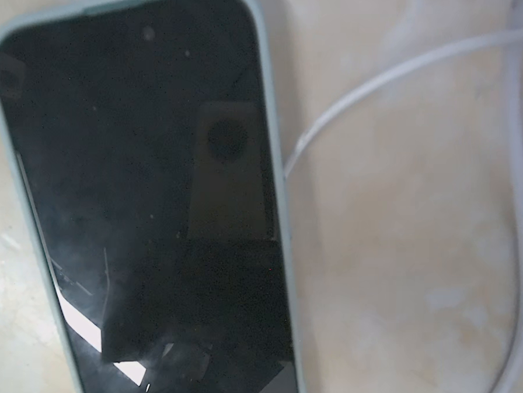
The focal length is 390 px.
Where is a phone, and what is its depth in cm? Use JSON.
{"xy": [129, 81], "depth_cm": 10.8}
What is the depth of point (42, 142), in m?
0.11
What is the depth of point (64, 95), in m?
0.11
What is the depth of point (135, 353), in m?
0.13
